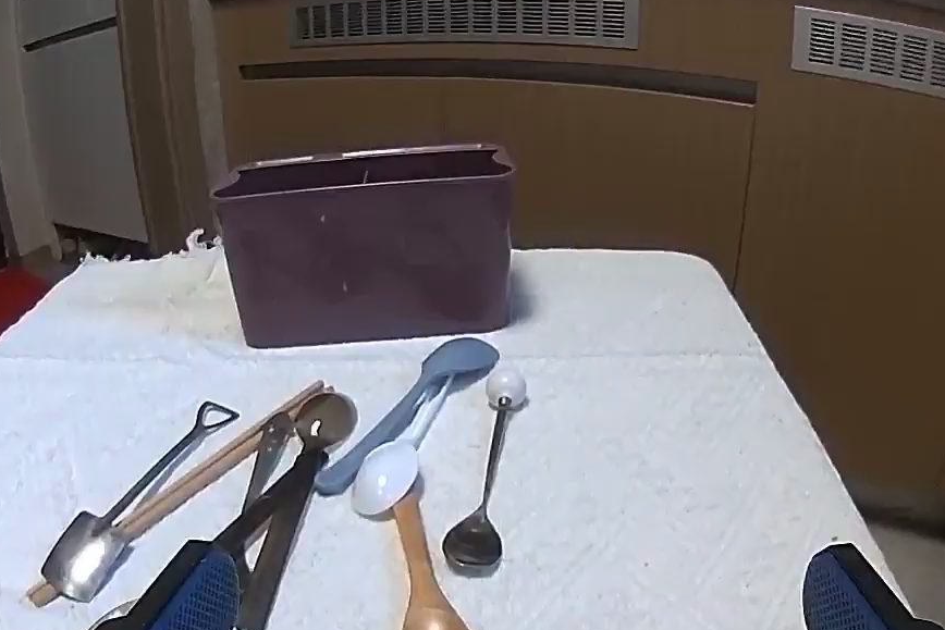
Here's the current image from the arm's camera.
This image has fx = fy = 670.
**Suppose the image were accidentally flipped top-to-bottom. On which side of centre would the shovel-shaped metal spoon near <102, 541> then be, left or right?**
Left.

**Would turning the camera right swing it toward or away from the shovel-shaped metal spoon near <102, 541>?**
Away from.

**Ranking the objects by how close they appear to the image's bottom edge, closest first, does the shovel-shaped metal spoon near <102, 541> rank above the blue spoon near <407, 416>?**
Yes.

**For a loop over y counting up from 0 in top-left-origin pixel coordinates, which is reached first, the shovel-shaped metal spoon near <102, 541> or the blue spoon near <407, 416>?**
The blue spoon.

